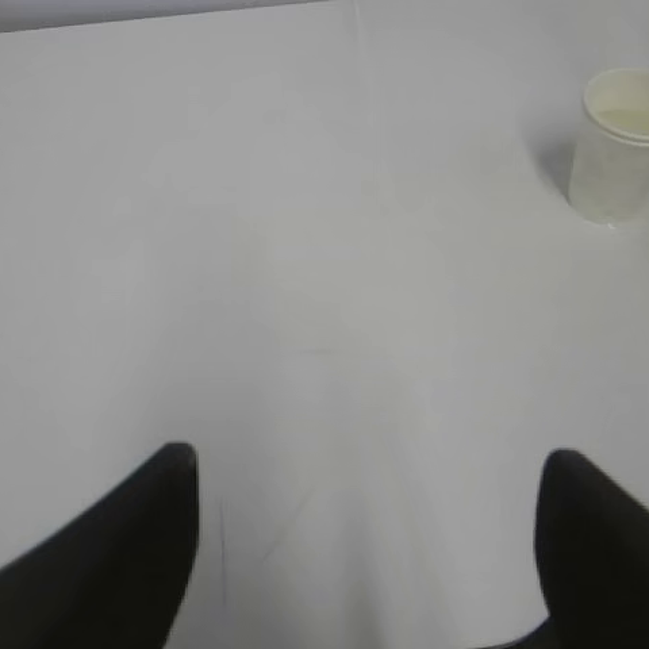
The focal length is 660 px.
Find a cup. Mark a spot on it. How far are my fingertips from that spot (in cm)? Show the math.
Where the fingertips would meet: at (376, 499), depth: about 12.0 cm
Cup: at (632, 143), depth: about 38.4 cm
Ahead = object depth - fingertip depth = 38.4 - 12.0 = 26.4 cm
Right of the fingertips: about 15.3 cm
Down from the fingertips: about -12.6 cm
Total distance = sqrt(ahead^2 + right^2 + down^2) = sqrt(26.4^2 + 15.3^2 + (-12.6)^2) = 33.0 cm
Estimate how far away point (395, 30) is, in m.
0.62
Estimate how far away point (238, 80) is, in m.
0.57
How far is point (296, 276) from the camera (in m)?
0.43
